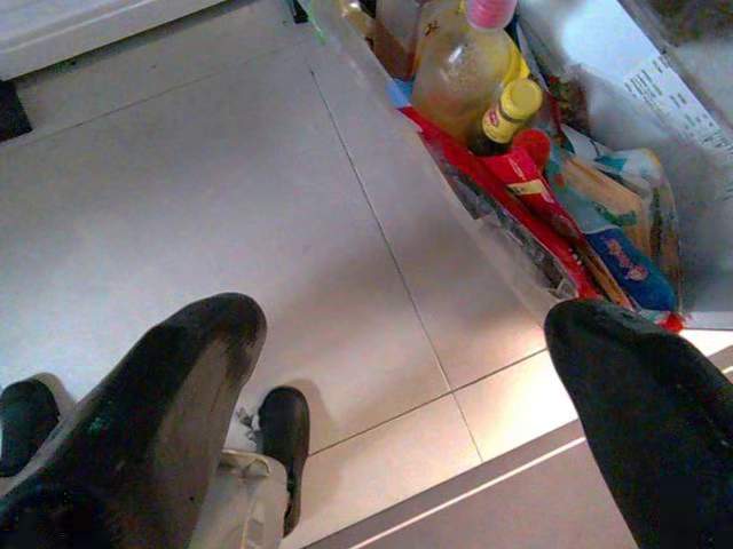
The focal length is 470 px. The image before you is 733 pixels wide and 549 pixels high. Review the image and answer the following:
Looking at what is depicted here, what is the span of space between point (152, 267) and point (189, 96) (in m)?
0.257

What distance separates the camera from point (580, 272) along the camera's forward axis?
0.346 meters

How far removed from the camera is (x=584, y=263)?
0.347m

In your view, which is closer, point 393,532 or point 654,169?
point 654,169

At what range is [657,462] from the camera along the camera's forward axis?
0.069 m

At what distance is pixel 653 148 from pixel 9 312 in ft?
2.617

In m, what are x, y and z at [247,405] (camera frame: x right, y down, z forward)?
(-0.169, 0.189, 0.654)

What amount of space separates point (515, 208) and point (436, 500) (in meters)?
0.483

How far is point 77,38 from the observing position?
665 millimetres

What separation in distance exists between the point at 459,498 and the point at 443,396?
0.480 ft

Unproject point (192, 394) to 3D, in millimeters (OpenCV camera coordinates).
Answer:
(-26, 18, 70)

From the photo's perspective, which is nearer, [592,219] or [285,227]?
[592,219]

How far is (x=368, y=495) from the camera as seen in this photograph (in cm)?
65.7

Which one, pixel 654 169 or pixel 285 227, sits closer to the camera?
pixel 654 169

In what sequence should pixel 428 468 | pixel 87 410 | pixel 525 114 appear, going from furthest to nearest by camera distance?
pixel 428 468 > pixel 525 114 > pixel 87 410

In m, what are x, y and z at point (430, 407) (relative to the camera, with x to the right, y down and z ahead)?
(0.088, 0.193, 0.659)

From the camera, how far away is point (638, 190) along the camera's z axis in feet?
1.129

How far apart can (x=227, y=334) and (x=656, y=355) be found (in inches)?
2.80

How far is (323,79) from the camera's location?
0.691 metres

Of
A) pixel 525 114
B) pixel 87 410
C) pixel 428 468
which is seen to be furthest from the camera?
pixel 428 468

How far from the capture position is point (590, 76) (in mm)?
368

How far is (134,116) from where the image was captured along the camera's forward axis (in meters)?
0.673

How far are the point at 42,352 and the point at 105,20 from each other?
486 millimetres
